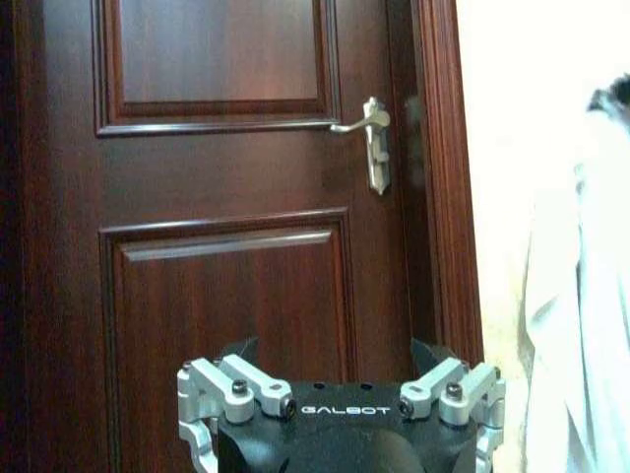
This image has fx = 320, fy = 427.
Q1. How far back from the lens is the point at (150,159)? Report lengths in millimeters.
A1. 555 mm

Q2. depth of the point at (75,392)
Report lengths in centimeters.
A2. 51.5 cm

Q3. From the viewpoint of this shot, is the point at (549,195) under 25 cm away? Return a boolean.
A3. false

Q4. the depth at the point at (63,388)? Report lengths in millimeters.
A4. 512 mm

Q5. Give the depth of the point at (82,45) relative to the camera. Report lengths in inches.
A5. 21.4 in

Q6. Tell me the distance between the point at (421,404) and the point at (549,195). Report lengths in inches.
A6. 24.6 in

